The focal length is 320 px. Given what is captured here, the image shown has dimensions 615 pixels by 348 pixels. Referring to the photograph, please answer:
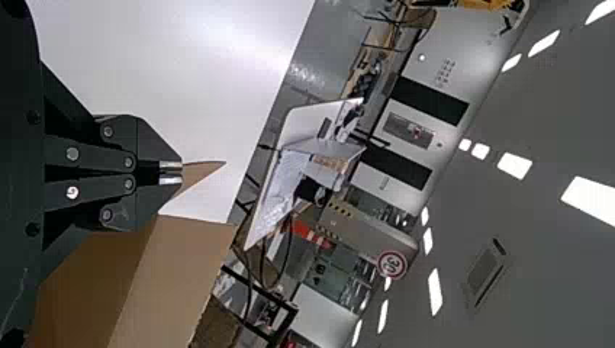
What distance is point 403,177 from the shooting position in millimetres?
10079

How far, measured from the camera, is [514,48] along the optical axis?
850.5cm

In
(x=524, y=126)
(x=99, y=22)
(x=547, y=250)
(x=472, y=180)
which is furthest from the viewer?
(x=472, y=180)

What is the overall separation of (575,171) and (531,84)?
3.445 m

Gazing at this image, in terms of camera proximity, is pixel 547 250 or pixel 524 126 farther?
pixel 524 126

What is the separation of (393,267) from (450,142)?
597.5cm

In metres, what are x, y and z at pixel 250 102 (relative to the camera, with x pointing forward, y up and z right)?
(0.524, 0.118, -0.096)

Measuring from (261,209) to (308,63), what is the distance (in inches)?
83.60

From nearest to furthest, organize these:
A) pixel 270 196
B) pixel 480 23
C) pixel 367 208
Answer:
pixel 270 196 < pixel 480 23 < pixel 367 208

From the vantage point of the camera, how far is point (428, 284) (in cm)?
583.1

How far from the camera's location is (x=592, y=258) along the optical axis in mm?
2405

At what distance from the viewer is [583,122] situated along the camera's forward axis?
11.522 feet

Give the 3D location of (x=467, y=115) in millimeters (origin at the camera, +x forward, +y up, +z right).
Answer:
(9230, 1706, 4723)

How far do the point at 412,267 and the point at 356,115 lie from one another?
21.772 ft

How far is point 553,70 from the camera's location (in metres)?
5.137

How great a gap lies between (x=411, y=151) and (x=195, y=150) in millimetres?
10055

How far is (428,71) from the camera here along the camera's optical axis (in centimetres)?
926.6

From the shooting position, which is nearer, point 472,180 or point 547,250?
point 547,250

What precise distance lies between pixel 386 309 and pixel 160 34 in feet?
28.384

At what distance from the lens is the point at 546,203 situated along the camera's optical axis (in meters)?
3.406

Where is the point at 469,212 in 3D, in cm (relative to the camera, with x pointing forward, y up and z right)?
(568.6, -72.2, 293.5)

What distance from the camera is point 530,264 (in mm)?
3134

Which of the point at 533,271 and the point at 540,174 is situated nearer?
the point at 533,271
